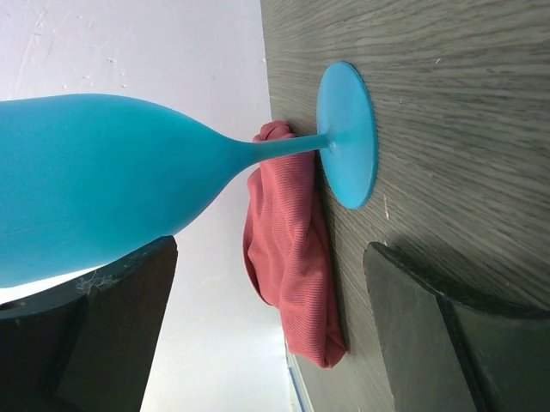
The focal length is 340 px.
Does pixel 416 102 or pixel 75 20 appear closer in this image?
pixel 416 102

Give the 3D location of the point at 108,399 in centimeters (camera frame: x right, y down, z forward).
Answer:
(-4.6, 5.3, 9.1)

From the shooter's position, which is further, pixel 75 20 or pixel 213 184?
pixel 75 20

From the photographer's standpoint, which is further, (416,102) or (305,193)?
(305,193)

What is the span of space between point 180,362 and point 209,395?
98 mm

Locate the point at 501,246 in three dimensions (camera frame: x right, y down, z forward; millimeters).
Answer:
(59, 10, 86)

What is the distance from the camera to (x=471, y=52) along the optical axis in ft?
0.28

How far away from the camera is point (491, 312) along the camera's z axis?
0.236 feet

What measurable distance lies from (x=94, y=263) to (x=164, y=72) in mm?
298

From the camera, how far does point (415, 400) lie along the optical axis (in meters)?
0.10

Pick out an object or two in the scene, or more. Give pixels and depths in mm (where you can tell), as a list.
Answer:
- red cloth [292, 257]: 218 mm
- blue glass [103, 188]

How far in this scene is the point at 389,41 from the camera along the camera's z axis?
0.391 feet

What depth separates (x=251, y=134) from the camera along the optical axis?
424 millimetres

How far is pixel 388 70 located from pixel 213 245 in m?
0.39

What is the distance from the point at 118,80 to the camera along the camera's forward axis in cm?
37.2

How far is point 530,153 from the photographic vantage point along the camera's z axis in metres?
0.07

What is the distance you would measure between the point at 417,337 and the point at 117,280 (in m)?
0.09

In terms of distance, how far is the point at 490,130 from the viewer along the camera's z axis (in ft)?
0.27
